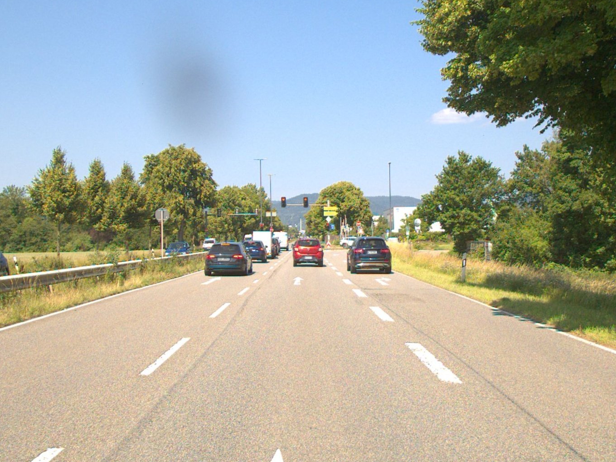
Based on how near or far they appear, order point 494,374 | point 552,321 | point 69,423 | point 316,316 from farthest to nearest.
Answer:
point 316,316
point 552,321
point 494,374
point 69,423

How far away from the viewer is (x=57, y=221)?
61.7 metres

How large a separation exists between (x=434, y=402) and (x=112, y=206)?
7062 cm

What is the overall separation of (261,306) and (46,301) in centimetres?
462

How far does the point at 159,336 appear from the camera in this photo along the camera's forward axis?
11.5 meters

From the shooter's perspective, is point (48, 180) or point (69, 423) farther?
point (48, 180)

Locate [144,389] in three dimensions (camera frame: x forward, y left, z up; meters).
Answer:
(7.37, 1.64, -1.51)

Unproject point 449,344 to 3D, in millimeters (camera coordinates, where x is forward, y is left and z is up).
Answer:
(10733, -2092, -1595)

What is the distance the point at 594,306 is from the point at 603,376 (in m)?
9.06

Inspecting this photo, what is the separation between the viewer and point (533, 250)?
45.1 m

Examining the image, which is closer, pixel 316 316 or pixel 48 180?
pixel 316 316

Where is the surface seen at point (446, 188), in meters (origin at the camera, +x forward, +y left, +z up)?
(65.79, -12.51, 3.67)

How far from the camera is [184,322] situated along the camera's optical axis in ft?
44.3

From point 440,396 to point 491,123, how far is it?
14.7m

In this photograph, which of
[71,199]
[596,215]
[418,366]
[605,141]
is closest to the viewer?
[418,366]

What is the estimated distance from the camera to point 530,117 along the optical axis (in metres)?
21.8

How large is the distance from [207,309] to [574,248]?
33877 millimetres

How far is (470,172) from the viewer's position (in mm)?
64150

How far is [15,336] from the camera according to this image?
1170 cm

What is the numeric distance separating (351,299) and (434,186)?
159 ft

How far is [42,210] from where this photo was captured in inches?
2486

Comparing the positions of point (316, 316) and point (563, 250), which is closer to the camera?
point (316, 316)

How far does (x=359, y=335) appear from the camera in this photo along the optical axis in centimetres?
1157
